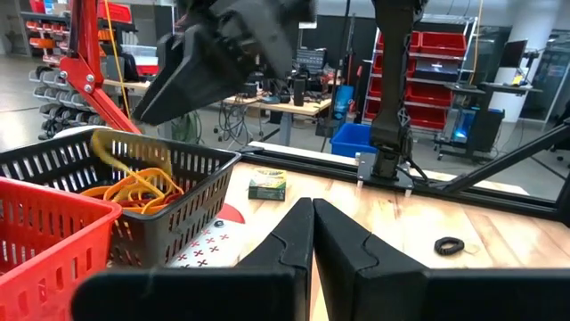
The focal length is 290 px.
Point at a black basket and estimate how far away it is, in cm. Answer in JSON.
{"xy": [58, 163], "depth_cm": 23.8}
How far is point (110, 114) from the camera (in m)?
0.382
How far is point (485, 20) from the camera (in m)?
3.974
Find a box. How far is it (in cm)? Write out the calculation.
Pixel: (268, 183)
Edges: (250, 182), (285, 184)
Size in the image = sqrt((285 - 250)^2 + (184 - 182)^2) = 35 px
Actual size ≈ 7.1 cm
Depth = focal length * actual size / size in the image = 290 * 7.1 / 35 = 58.8 cm
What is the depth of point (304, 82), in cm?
210.5
